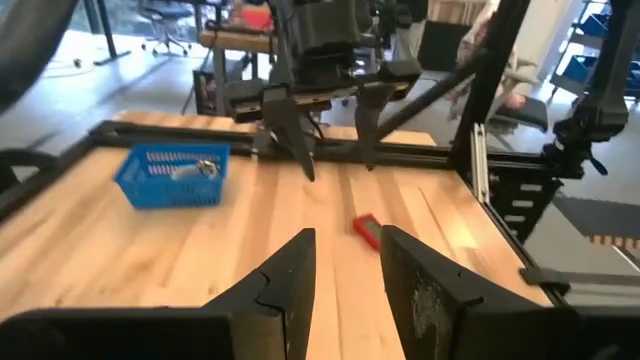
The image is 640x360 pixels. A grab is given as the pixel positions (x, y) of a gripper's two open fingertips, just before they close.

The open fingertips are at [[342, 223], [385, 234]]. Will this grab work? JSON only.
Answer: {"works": true}

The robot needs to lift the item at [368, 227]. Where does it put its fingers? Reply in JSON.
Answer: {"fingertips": [[355, 237], [384, 226]]}

